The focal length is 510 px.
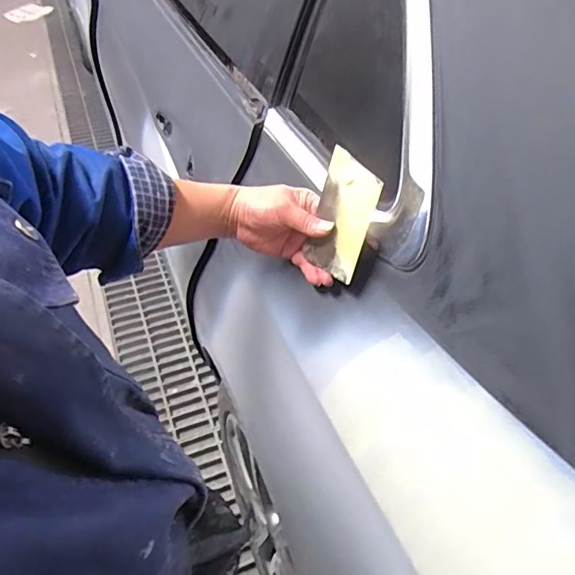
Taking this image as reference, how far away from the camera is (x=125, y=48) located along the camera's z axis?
1119 mm

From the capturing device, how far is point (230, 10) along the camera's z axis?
63.76 inches

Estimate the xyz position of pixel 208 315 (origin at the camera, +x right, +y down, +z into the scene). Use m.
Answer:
(-0.117, 0.042, 0.757)

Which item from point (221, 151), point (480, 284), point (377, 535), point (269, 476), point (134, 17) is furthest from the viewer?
point (134, 17)

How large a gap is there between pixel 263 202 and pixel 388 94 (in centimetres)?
17.7

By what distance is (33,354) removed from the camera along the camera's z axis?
21.2cm

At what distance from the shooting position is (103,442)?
254 mm

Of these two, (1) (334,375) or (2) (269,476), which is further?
(2) (269,476)

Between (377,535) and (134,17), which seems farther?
(134,17)

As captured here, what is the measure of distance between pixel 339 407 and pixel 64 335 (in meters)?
0.339

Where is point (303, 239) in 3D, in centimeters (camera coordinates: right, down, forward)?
(1.7, -5.2, 55.5)

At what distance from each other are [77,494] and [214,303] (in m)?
0.508

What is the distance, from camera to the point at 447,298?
0.449 meters

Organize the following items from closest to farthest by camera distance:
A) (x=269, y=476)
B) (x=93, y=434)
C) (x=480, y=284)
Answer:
1. (x=93, y=434)
2. (x=480, y=284)
3. (x=269, y=476)

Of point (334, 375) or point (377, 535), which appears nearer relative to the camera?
point (377, 535)

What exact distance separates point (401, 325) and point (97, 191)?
0.305 meters

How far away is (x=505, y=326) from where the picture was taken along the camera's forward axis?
40.8 cm

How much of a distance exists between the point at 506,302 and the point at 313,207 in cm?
22.3

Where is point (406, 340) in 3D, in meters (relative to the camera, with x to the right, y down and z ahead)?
(0.110, 0.050, 0.473)

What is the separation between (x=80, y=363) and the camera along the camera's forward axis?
234mm

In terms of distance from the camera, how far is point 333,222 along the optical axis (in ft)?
1.690

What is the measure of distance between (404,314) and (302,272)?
13.1cm

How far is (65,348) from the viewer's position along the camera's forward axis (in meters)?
0.227
